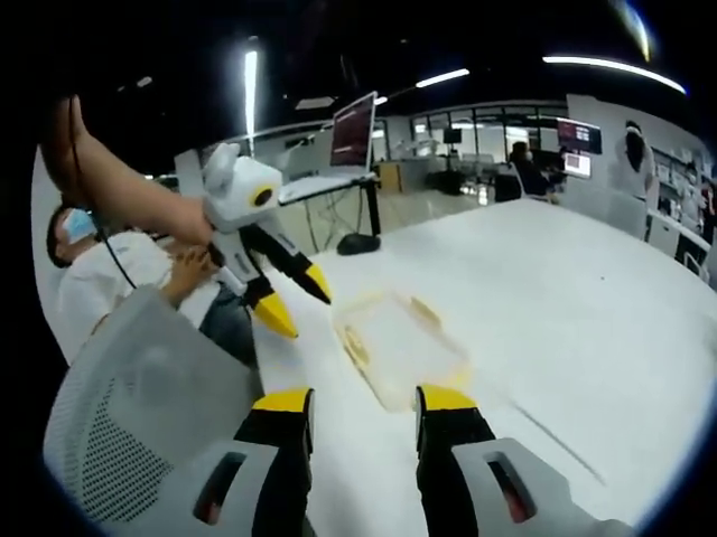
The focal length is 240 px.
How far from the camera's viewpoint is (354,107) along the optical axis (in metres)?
0.60

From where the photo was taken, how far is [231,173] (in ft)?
0.61

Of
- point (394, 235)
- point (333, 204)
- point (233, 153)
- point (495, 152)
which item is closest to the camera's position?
point (233, 153)

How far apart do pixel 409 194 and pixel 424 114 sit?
2.26m

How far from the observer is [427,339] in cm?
27.3

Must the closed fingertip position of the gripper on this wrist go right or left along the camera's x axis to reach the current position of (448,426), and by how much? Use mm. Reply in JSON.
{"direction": "right", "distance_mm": 19}

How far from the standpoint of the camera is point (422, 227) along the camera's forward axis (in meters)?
0.64

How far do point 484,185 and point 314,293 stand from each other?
15.749 ft

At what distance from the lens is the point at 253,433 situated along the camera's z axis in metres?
0.07

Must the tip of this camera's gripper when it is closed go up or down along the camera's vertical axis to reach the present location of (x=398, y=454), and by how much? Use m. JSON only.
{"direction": "down", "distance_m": 0.097}

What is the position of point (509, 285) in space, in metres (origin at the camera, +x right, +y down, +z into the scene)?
(0.244, 0.017, 0.341)

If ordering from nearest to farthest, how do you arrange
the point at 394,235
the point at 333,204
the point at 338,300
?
the point at 338,300, the point at 394,235, the point at 333,204

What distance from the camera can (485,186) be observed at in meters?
3.97

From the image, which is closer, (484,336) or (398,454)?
(398,454)

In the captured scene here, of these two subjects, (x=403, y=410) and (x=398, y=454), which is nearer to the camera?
(x=398, y=454)

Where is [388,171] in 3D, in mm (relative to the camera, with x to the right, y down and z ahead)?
(524, -2139, 4534)

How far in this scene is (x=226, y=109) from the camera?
3.22 metres

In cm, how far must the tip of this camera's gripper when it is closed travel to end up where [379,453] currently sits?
10.2

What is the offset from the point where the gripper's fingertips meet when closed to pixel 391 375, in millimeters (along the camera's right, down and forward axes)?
(19, 51, 108)

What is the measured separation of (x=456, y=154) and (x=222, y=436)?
5.37 m

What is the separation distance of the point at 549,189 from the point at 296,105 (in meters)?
4.81

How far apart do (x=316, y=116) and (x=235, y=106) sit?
1.84 metres

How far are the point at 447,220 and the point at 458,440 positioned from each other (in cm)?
68.3

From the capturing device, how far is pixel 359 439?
175 mm

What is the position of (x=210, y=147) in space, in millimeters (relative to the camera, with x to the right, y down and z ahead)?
(-3498, -2949, 4006)

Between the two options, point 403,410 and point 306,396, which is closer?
point 306,396

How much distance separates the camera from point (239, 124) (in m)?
3.93
